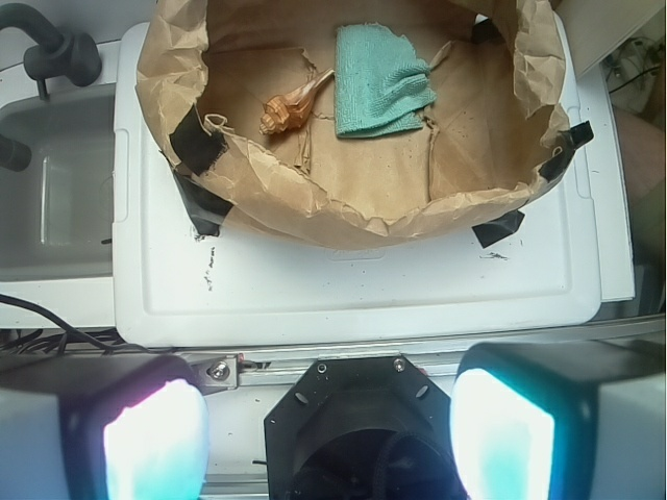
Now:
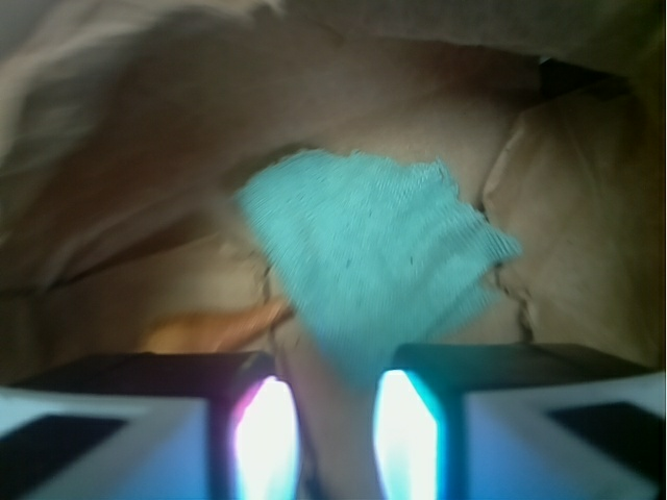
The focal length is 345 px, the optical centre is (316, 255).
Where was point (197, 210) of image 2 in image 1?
[292, 39]
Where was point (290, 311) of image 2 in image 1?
[321, 98]
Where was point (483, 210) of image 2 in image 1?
[428, 79]
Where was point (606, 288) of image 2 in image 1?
[476, 138]
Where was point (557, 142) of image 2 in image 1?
[471, 64]
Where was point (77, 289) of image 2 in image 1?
[216, 57]
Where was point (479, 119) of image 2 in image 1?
[438, 43]
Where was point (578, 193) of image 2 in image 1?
[475, 90]
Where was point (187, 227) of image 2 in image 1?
[284, 45]
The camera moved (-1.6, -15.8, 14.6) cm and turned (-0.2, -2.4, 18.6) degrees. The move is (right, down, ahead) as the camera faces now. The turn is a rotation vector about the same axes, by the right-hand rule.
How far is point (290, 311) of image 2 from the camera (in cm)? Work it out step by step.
Match in image 1: (321, 98)
Lens distortion: small
Without the rotation = (321, 98) rotated by (0.2, 2.4, -18.6) degrees = (285, 101)
Shift in y = 101 - 311 = -210 px
Pixels from centre = 101 - 255 = -154 px
Depth = (focal length × move down - pixels from centre × move ahead) / shift = (345 × (-15.8) - (-154) × 14.6) / (-210) = (-5451 - (-2248.4)) / (-210) = -3202.6 / (-210) = 15.3 cm
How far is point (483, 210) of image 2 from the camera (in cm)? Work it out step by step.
Match in image 1: (428, 79)
Lens distortion: small
Without the rotation = (428, 79) rotated by (0.2, 2.4, -18.6) degrees = (381, 46)
Shift in y = 46 - 210 = -164 px
Pixels from centre = 46 - 255 = -209 px
Depth = (focal length × move down - pixels from centre × move ahead) / shift = (345 × (-15.8) - (-209) × 14.6) / (-164) = (-5451 - (-3051.4)) / (-164) = -2399.6 / (-164) = 14.6 cm
